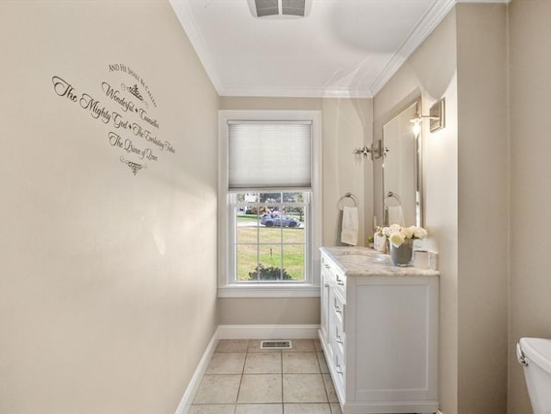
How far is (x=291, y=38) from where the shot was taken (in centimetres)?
216

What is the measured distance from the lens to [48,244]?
2.62ft

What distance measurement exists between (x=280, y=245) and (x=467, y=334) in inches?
73.8

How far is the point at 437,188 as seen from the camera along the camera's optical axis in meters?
1.87

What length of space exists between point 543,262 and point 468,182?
1.68ft

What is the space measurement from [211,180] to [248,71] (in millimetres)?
1033

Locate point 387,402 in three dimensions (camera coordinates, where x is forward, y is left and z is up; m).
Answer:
(1.87, -0.71, -1.23)

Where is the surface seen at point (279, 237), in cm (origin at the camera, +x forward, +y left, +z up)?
(319, -4, -32)

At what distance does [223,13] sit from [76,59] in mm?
1277

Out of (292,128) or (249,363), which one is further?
(292,128)

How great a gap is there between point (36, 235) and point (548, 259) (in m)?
2.00

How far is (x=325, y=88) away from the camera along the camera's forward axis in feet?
9.94

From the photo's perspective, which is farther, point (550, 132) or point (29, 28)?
point (550, 132)

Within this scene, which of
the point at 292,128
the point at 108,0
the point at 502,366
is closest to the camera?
the point at 108,0

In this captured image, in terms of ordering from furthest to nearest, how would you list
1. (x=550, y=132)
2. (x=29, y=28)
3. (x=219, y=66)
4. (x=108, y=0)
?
(x=219, y=66) → (x=550, y=132) → (x=108, y=0) → (x=29, y=28)

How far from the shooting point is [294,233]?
125 inches

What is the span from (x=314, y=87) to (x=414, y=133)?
127cm

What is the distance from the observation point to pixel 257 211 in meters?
3.18

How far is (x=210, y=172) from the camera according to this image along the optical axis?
108 inches

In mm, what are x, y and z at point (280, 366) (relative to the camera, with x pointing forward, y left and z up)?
(2539, -43, -1353)

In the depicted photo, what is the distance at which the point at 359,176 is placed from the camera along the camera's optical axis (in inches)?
122

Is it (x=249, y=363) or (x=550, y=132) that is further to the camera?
(x=249, y=363)

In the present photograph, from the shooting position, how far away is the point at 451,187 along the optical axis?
1710 millimetres
